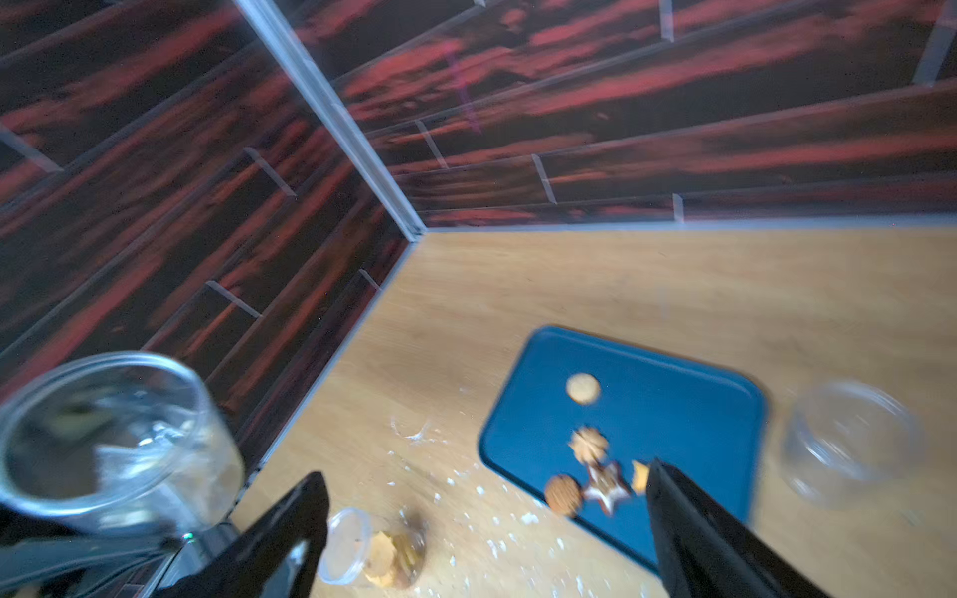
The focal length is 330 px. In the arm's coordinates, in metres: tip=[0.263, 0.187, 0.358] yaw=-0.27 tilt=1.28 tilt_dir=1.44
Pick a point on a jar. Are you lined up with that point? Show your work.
Jar: at (119, 415)
Spot straight below the gripper: below the picture
Error right in the picture ≈ -0.233 m
Error up in the picture ≈ 0.060 m
Picture right, in the arm's axes = (cos(yaw), sin(yaw)) = (cos(-0.27), sin(-0.27)) = (0.964, -0.267)
Picture up, in the arm's axes = (-sin(yaw), cos(yaw)) = (0.267, 0.964)
Move = error right × picture right + error up × picture up = -0.233 × (0.964, -0.267) + 0.060 × (0.267, 0.964) = (-0.209, 0.120) m
Goal = tip + move = (0.263, 0.187) + (-0.209, 0.120) = (0.054, 0.307) m
Distance to move = √((-0.209)² + 0.120²) = 0.241 m
Lined up (within 0.02 m)? 0.241 ≥ 0.02, so no
